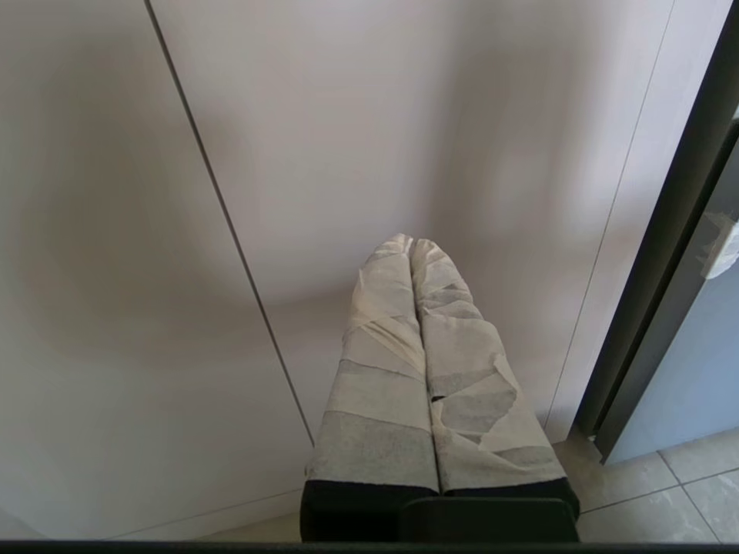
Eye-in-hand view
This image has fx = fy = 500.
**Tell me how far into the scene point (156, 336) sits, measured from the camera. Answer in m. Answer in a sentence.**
The depth of point (156, 336) is 0.598 metres.

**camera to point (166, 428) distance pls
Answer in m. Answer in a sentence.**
Measured from the camera, point (166, 428) is 0.734 metres away.

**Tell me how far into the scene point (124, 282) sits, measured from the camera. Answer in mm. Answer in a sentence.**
In this image, the depth of point (124, 282) is roughly 531 millimetres.

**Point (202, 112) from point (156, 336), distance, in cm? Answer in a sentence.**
The 3D distance between point (202, 112) and point (156, 336) comes to 29.4 centimetres.

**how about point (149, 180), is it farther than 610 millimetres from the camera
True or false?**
False.

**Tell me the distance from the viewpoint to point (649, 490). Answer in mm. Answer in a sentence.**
The distance between the lens and point (649, 490) is 1062 millimetres.

